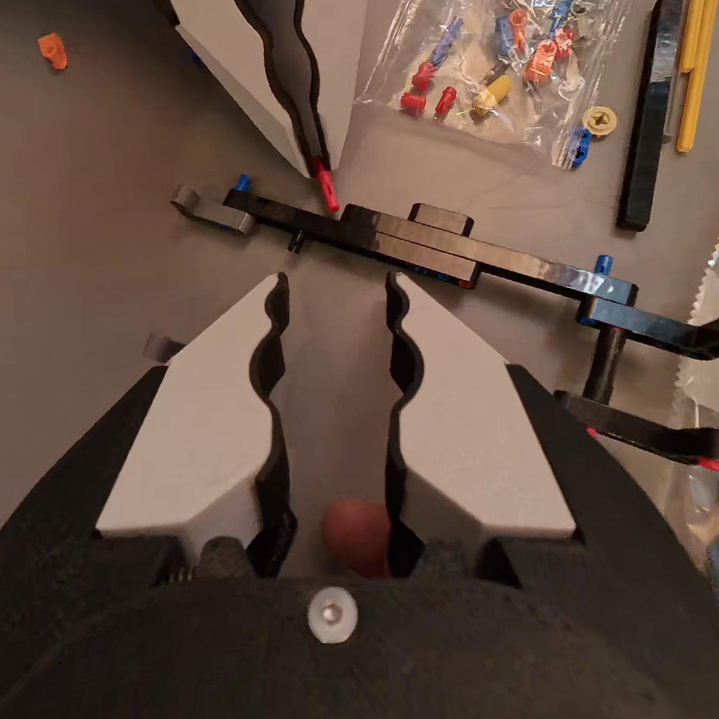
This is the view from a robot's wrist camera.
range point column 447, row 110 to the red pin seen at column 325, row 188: 61 mm
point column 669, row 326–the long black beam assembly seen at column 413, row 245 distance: 84 mm
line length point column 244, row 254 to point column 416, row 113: 93 mm
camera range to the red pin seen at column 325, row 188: 161 mm
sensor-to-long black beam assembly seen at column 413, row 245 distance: 152 mm
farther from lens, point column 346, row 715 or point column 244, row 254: Point column 244, row 254
